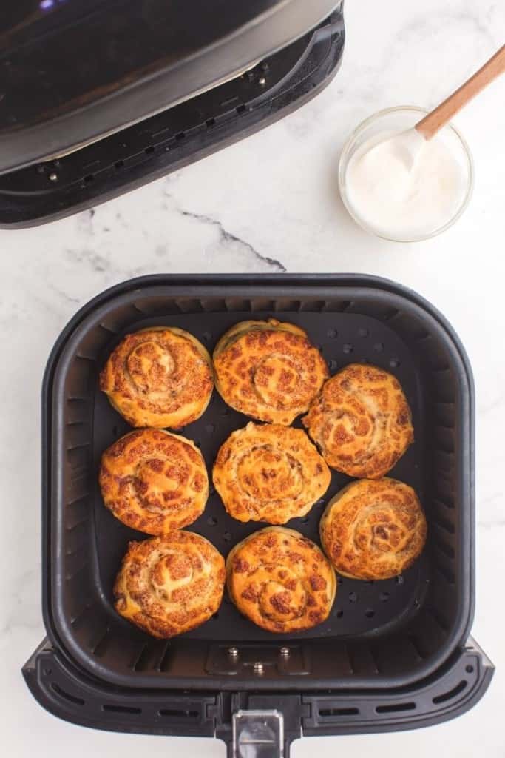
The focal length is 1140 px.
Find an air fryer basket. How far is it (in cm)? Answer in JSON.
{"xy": [363, 612], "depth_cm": 69.1}
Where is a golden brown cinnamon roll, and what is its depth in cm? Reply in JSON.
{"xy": [270, 473], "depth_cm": 67.6}
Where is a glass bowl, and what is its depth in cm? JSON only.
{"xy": [399, 125], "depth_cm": 68.1}
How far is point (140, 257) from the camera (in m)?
0.70
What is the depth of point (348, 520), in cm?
67.7
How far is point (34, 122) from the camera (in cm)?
50.7
